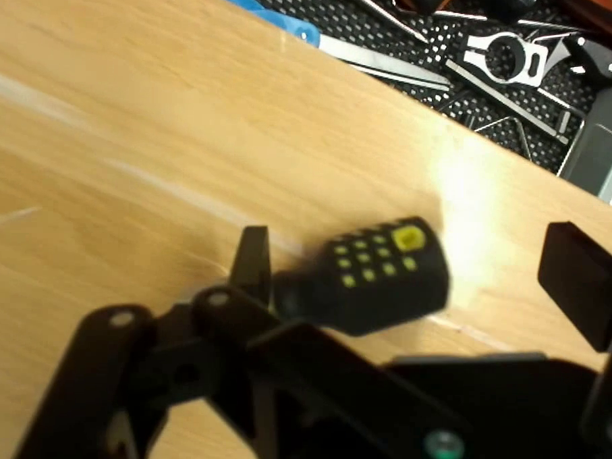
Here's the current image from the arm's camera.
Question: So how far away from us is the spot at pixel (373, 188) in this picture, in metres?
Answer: about 0.190 metres

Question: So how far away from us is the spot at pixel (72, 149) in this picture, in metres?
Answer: about 0.176 metres

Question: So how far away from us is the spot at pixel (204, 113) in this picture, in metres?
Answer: about 0.180 metres

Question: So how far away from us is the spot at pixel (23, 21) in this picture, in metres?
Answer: about 0.170 metres

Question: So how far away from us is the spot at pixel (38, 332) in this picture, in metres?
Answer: about 0.181 metres

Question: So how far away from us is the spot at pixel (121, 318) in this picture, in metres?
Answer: about 0.105 metres

